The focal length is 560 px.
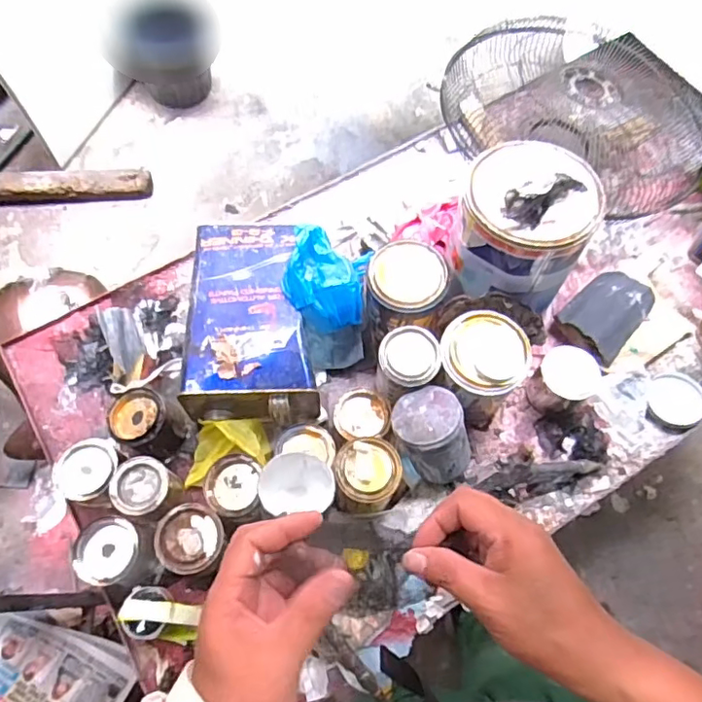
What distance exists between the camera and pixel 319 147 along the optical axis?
1.884 meters

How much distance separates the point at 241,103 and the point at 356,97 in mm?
405

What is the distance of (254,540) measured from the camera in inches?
13.08

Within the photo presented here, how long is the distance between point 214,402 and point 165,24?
1668mm

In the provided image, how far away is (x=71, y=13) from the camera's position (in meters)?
1.683

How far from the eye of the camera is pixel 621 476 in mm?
738

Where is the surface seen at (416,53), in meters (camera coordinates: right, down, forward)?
(0.226, -1.021, 1.935)

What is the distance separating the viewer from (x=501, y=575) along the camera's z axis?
0.332 metres

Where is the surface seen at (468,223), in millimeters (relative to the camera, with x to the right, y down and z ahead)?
(138, -150, 662)

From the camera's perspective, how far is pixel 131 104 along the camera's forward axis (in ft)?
6.295

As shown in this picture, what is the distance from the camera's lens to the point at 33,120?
168.1cm

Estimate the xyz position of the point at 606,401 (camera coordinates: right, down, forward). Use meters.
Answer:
(0.341, 0.067, 0.752)

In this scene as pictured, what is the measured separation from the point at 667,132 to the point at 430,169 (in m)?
0.408

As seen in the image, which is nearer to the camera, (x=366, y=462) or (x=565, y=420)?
(x=366, y=462)

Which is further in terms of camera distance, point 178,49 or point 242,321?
point 178,49

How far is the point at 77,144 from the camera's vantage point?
5.965 feet

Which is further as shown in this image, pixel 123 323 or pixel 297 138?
pixel 297 138

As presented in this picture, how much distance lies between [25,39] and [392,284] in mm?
1546

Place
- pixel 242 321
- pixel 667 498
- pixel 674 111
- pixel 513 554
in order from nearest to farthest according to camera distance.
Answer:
pixel 513 554 < pixel 242 321 < pixel 674 111 < pixel 667 498

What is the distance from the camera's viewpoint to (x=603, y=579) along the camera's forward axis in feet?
4.388

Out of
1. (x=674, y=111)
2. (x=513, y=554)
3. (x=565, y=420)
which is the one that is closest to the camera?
(x=513, y=554)

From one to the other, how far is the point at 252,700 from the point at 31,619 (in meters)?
0.934

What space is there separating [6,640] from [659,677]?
112.7 cm
